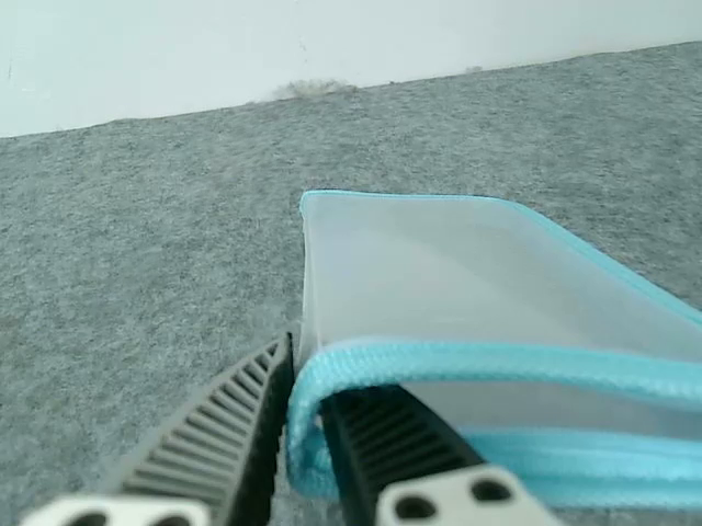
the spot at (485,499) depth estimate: 0.075 metres
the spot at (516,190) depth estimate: 0.322 metres
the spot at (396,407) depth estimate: 0.101 metres
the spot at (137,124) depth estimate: 0.414 metres
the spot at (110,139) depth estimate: 0.396 metres
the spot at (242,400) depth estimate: 0.102 metres
